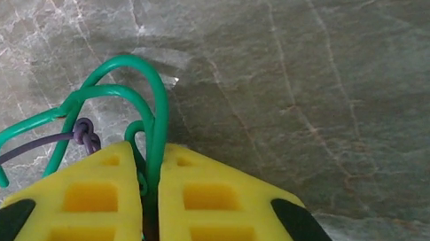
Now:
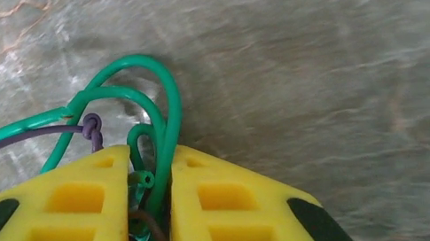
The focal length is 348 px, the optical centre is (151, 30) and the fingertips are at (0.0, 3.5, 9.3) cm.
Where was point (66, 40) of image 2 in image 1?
out of view
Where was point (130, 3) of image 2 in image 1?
out of view
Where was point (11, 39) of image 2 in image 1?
out of view
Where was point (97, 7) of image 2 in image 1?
out of view
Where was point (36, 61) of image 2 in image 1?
[99, 6]
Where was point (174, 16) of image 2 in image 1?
out of view
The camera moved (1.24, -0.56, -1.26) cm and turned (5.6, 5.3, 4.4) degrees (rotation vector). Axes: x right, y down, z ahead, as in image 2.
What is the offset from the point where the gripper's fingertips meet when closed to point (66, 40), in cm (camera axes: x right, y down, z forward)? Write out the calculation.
Same point in image 1: out of view, so can't triangulate
Estimated depth ≈ 10.3 cm
Right of the camera = (x - centre x) × depth / focal length = (66 - 151) × 10.3 / 348 = -2.5 cm
Down from the camera = (y - centre y) × depth / focal length = (40 - 30) × 10.3 / 348 = 0.3 cm
From the fingertips = (right, down, depth) - fingertips = (-2.5, 0.3, 10.3) - (0.0, 3.5, 9.3) = (-2.5, -3.2, 1.0) cm
Between the fingers? no
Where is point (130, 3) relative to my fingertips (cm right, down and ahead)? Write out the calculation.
Same point in image 1: out of view, so can't triangulate
Estimated depth ≈ 9.1 cm
Right of the camera = (x - centre x) × depth / focal length = (130 - 151) × 9.1 / 348 = -0.5 cm
Down from the camera = (y - centre y) × depth / focal length = (3 - 30) × 9.1 / 348 = -0.7 cm
From the fingertips = (right, down, depth) - fingertips = (-0.5, -0.7, 9.1) - (0.0, 3.5, 9.3) = (-0.5, -4.2, -0.2) cm
Between the fingers? no
